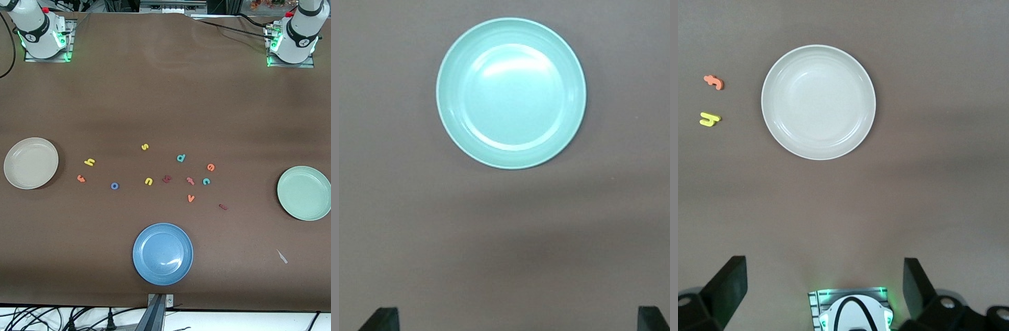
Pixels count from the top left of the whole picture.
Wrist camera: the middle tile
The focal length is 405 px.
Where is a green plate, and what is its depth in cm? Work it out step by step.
Position in the image: (512, 93)
Endpoints: (457, 39), (565, 147)
Span in the image = √((565 - 457)² + (147 - 39)²) = 153 px
Real span ≈ 20.1 cm
Depth = focal length · real span / span in the image = 405 · 20.1 / 153 = 53.2 cm
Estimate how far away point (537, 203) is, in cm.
57.9
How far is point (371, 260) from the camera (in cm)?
59.9
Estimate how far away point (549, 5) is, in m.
0.54
